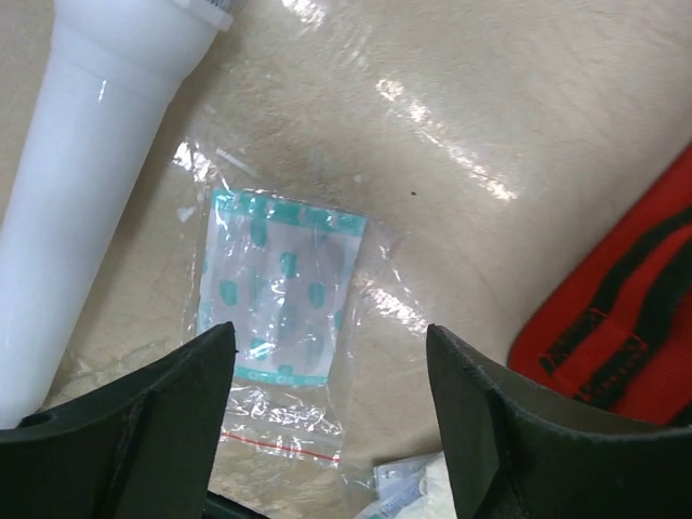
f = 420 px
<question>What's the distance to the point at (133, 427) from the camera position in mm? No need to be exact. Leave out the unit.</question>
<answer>77</answer>
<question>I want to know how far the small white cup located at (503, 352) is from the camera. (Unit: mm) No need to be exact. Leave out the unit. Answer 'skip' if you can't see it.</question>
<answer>skip</answer>
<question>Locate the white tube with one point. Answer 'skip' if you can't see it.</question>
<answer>(88, 184)</answer>
